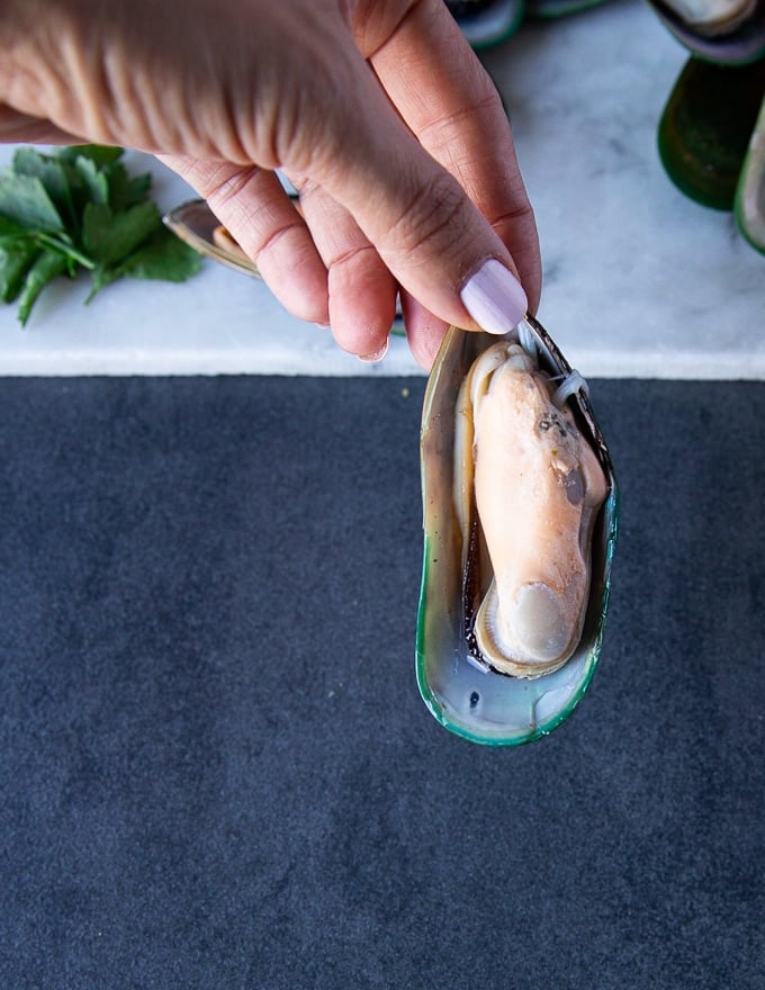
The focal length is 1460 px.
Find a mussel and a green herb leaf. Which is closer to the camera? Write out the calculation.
Mussel: at (511, 537), depth ~ 31.4 cm
Green herb leaf: at (163, 259), depth ~ 44.9 cm
Compare the depths: 31.4 < 44.9
Answer: mussel
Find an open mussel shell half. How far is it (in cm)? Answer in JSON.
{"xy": [443, 574], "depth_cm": 32.2}
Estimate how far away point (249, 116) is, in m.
0.256
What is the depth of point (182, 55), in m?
0.246
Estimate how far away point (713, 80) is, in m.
0.435
